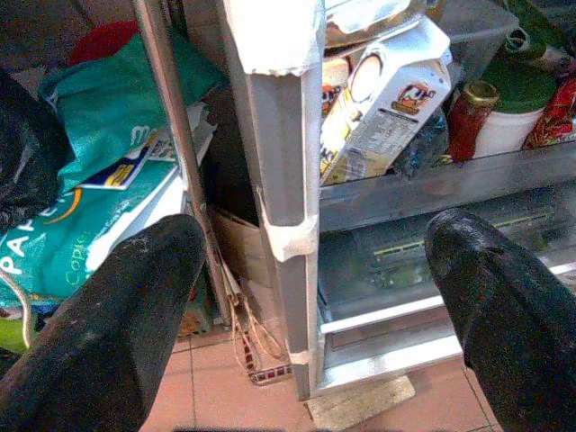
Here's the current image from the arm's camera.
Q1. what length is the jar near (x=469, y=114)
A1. 85 mm

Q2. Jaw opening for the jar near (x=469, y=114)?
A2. 37 mm

